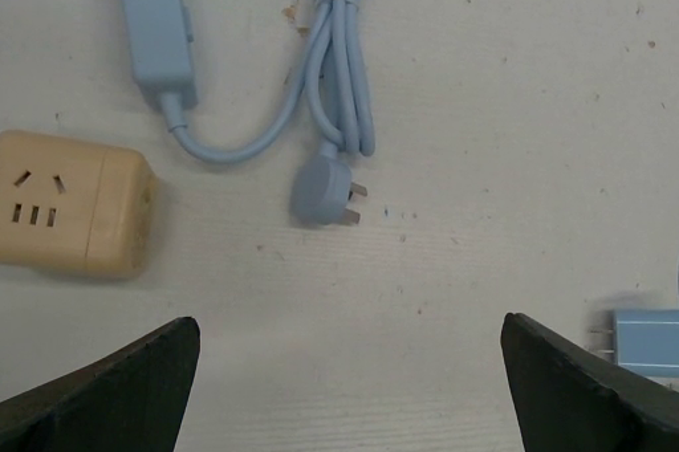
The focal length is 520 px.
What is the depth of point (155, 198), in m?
0.28
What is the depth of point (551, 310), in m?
0.34
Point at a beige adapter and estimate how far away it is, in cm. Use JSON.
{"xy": [64, 207], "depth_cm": 21.2}
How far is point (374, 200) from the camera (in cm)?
31.1
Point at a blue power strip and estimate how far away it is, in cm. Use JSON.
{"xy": [153, 0], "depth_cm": 24.8}
